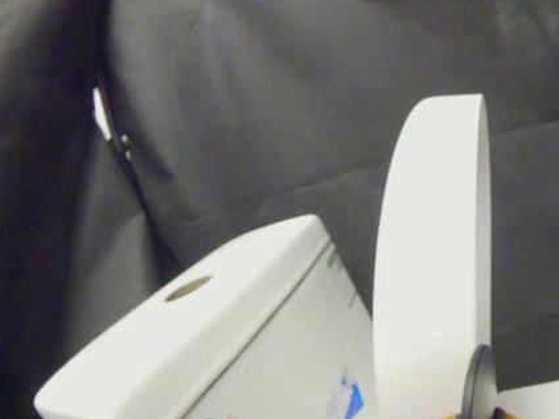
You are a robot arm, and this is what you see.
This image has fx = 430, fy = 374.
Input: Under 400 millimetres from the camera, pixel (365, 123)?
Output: no
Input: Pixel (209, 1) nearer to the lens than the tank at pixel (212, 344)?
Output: no
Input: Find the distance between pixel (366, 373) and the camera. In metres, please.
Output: about 0.443 metres
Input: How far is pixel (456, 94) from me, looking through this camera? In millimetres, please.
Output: about 604 millimetres
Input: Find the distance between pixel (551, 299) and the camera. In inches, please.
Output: about 25.0 inches
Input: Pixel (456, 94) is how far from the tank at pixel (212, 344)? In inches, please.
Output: about 21.3 inches
